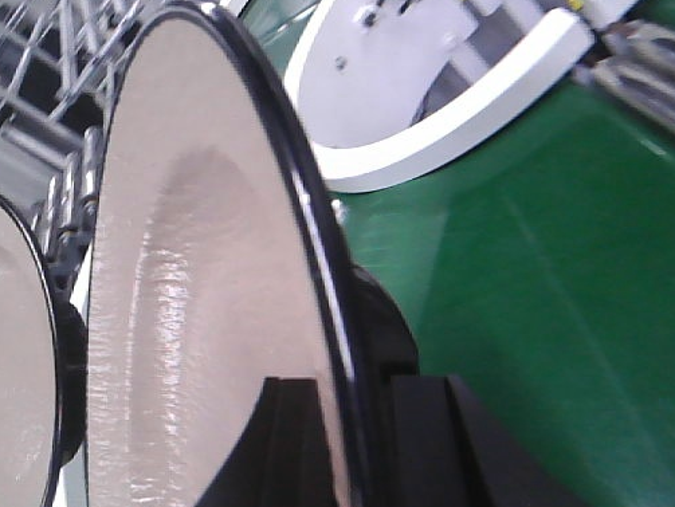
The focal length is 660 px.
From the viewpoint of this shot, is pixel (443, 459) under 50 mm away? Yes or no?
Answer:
no
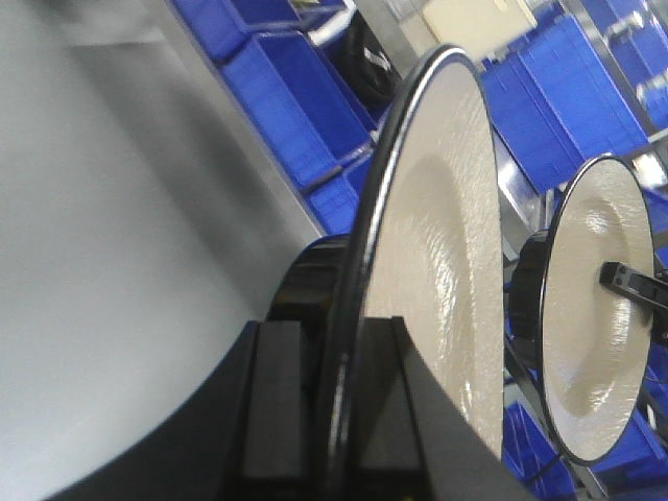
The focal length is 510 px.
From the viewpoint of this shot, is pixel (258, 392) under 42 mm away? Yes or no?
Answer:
no
